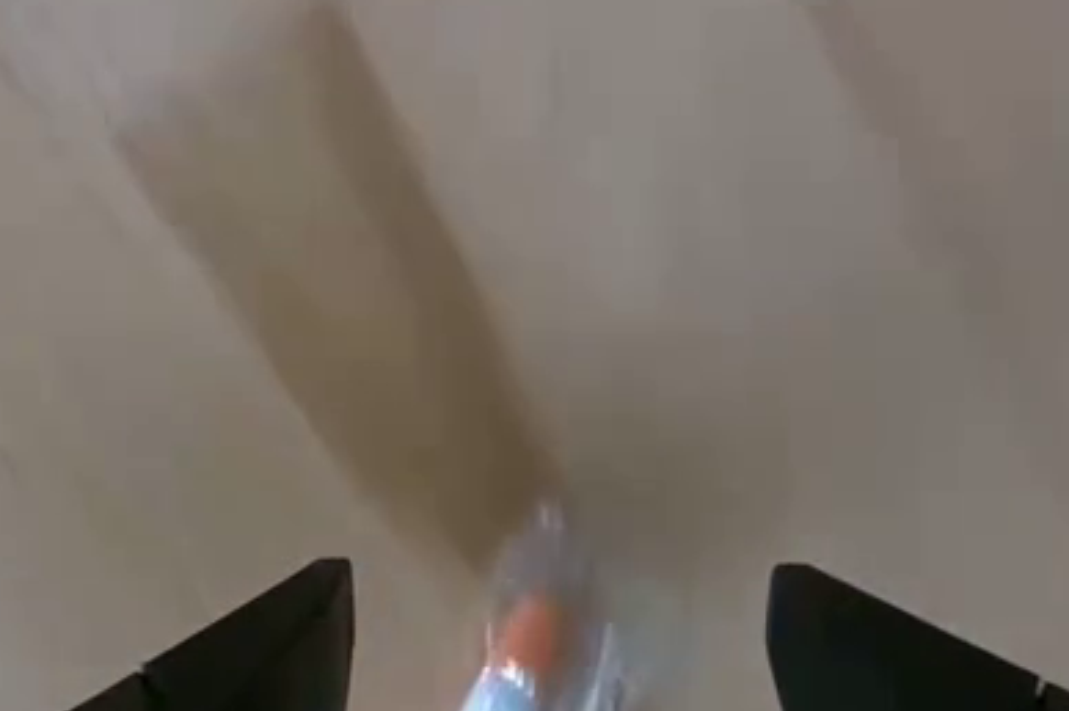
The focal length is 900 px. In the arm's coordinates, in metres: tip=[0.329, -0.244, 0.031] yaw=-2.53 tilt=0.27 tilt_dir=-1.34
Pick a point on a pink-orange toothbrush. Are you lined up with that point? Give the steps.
Pink-orange toothbrush: pixel (522, 684)
Going straight down, the gripper lands at: (546, 590)
Offset right in the image ≈ -0.004 m
Offset up in the image ≈ -0.013 m
Image right, in the arm's axes = (cos(yaw), sin(yaw)) = (cos(-2.53), sin(-2.53)) = (-0.819, -0.574)
Image up, in the arm's axes = (-sin(yaw), cos(yaw)) = (0.574, -0.819)
Move = offset right * image right + offset up * image up = -0.004 * (-0.819, -0.574) + (-0.013) * (0.574, -0.819) = (-0.004, 0.013) m
Goal = tip + move = (0.329, -0.244) + (-0.004, 0.013) = (0.325, -0.231) m
Distance to move = sqrt((-0.004)^2 + 0.013^2) = 0.014 m
Lined up (within 0.02 m)? 0.014 < 0.02, so yes
